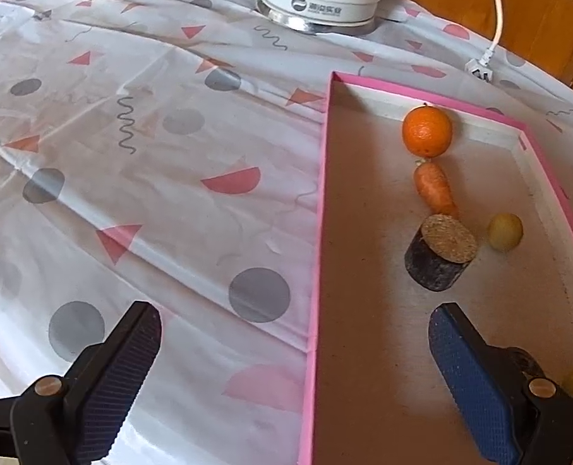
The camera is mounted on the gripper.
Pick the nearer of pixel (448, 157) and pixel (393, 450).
pixel (393, 450)
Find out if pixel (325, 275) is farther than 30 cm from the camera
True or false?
false
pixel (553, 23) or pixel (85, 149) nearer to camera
pixel (85, 149)
